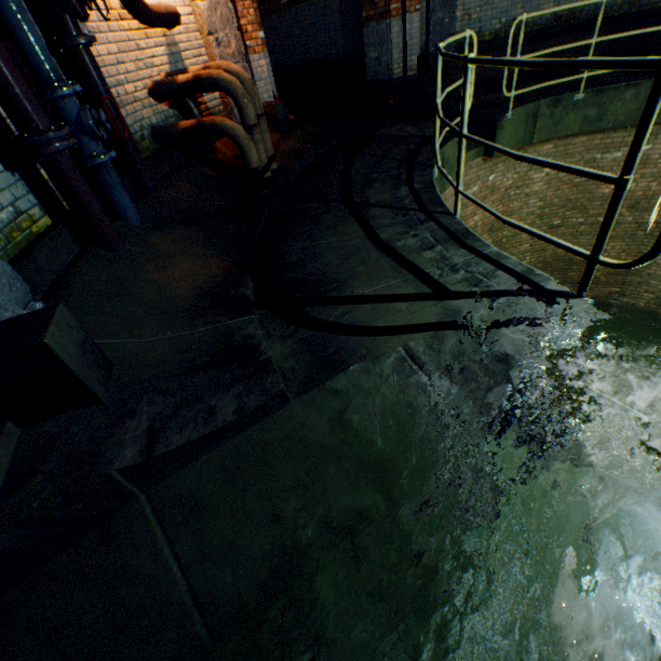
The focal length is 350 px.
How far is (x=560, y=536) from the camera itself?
4.81 feet

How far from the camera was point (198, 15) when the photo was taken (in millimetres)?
4831

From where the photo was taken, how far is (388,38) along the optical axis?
7.68 meters

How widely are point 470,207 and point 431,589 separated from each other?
7.07 metres

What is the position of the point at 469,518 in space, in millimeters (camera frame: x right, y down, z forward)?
(627, 850, 1563)

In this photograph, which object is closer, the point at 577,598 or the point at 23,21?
the point at 577,598

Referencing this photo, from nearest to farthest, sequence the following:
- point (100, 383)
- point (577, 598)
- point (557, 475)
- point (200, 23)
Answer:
point (577, 598), point (557, 475), point (100, 383), point (200, 23)

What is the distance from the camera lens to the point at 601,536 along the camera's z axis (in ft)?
4.82

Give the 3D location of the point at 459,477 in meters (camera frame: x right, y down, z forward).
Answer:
(0.64, 0.73, 1.70)

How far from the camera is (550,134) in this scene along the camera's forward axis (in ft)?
21.0

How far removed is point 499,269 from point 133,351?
260cm

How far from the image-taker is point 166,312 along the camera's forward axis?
2550mm

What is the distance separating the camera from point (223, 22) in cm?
507

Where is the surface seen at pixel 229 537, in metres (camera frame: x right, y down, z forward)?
(-0.45, 0.91, 1.54)

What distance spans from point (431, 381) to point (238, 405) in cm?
108

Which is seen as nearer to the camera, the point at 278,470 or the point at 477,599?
the point at 477,599

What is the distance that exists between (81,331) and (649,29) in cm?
878

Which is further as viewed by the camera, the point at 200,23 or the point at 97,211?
the point at 200,23

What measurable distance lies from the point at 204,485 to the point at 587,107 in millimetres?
8410

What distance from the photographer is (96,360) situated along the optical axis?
1891 millimetres

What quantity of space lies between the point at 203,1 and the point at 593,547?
7004 millimetres

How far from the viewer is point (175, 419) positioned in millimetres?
1793

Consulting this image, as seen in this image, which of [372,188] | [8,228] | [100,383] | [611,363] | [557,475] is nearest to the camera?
[557,475]
